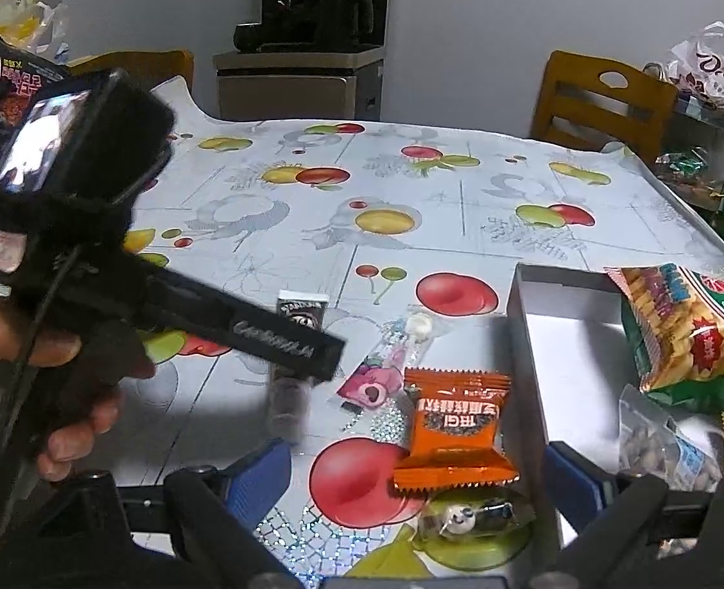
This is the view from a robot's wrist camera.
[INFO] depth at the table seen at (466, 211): 47 centimetres
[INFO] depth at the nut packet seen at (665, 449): 18 centimetres
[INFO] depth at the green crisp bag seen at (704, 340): 20 centimetres
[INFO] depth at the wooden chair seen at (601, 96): 126 centimetres
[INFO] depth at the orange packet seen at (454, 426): 21 centimetres
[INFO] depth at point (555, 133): 137 centimetres
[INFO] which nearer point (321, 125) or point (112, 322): point (112, 322)
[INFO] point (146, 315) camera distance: 16 centimetres
